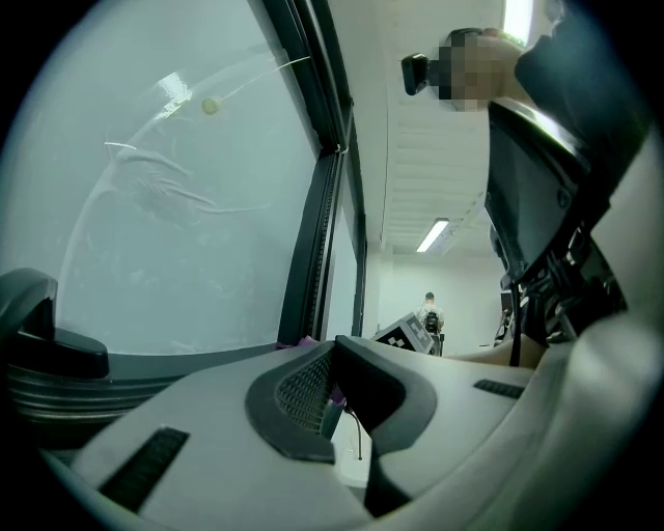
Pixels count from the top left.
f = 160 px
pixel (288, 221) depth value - 39.1 cm
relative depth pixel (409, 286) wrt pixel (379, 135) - 190.7 cm
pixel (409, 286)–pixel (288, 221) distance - 325.7 cm
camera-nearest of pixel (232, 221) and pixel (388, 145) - Pixel (232, 221)
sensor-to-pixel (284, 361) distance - 7.6 cm
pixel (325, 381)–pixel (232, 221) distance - 25.3 cm
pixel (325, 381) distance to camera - 9.1 cm
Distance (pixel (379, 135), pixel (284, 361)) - 175.6 cm
